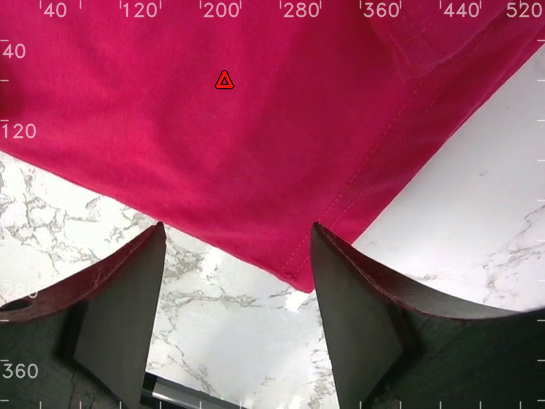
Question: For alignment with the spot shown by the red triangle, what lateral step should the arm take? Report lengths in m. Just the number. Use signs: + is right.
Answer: -0.004

